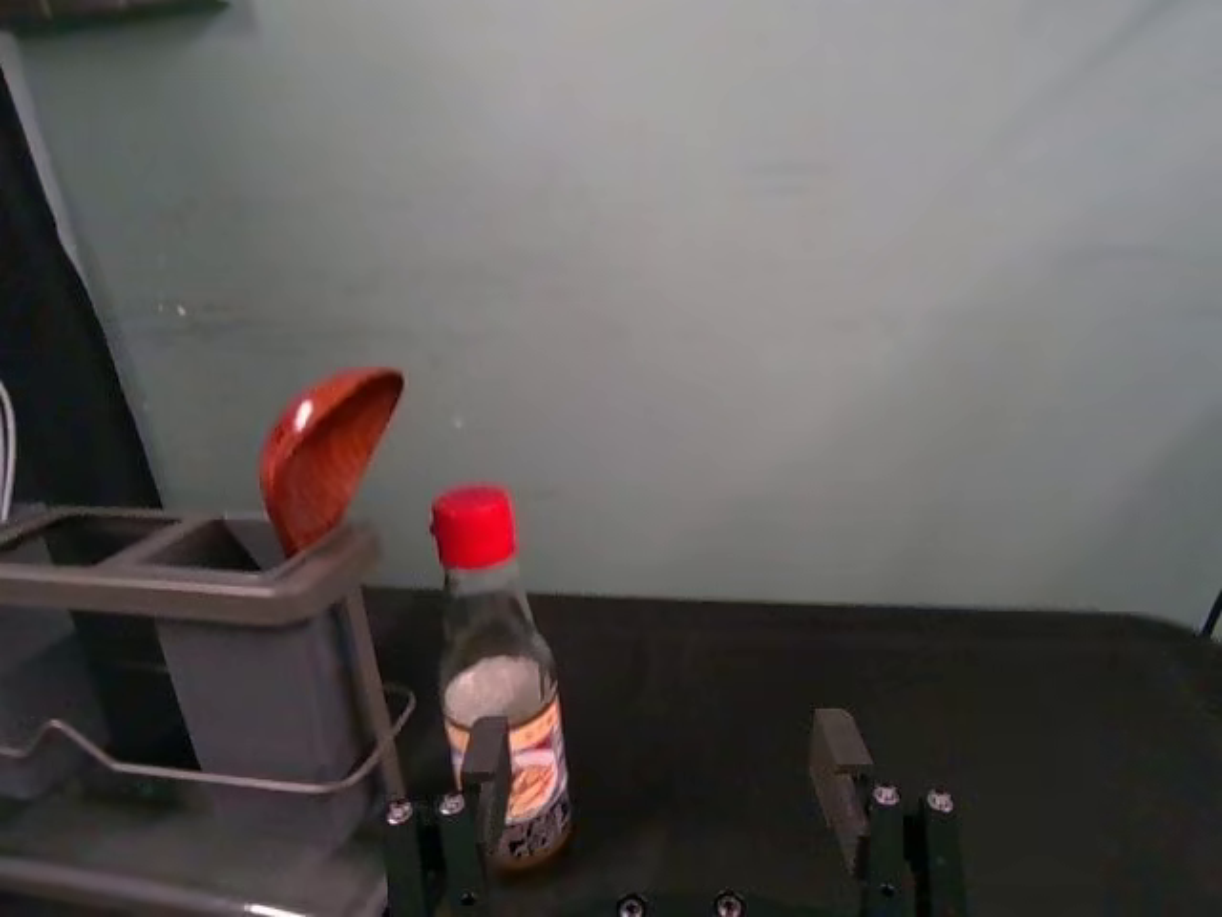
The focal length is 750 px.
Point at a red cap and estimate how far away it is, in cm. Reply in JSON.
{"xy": [472, 516], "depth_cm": 29.2}
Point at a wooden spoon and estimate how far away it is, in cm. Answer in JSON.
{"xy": [325, 438], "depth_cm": 26.7}
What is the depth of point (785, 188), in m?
0.71
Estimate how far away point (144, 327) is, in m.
0.88
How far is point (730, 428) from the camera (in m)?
0.80
